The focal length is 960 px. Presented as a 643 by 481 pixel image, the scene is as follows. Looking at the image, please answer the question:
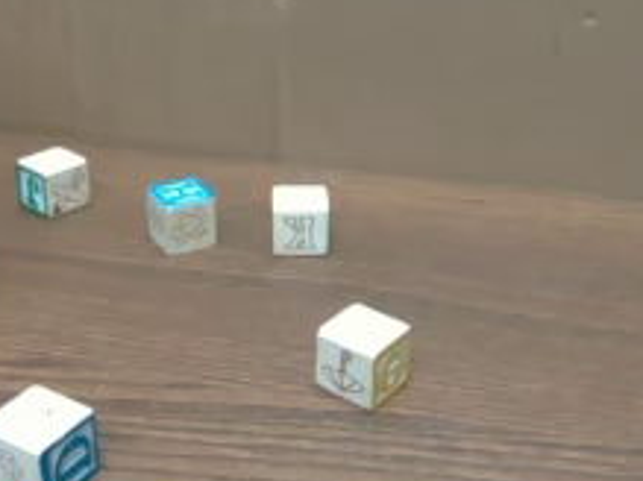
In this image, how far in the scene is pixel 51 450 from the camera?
34.4 cm

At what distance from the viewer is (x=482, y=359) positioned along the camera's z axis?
44.7 centimetres

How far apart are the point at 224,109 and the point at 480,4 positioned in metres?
0.186

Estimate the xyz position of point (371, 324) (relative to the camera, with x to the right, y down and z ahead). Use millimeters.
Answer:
(22, 36, 417)

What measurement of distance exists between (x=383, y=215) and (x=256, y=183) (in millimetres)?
92

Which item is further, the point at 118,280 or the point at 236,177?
the point at 236,177

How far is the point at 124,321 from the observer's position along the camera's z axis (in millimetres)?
470

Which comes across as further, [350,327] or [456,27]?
[456,27]

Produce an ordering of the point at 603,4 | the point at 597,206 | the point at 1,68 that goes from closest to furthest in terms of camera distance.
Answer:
the point at 603,4, the point at 597,206, the point at 1,68

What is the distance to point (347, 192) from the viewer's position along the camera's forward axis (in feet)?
2.001

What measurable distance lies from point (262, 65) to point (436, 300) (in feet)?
0.729

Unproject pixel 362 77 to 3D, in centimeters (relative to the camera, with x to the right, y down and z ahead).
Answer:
(2.7, -10.6, 61.6)

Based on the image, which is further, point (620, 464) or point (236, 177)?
point (236, 177)

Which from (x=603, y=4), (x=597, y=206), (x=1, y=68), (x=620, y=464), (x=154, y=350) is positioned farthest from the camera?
(x=1, y=68)

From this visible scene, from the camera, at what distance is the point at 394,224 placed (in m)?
0.572

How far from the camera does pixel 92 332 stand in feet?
1.513

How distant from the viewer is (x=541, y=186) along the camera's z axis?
0.623m

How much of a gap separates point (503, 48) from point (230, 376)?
284 millimetres

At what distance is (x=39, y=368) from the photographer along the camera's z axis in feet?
1.422

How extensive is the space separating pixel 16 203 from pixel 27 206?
0.013 meters

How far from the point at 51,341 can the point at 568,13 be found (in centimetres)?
35.2

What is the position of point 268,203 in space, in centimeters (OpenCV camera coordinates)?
(-3.3, -2.3, 59.3)

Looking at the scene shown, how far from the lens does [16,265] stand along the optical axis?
515mm
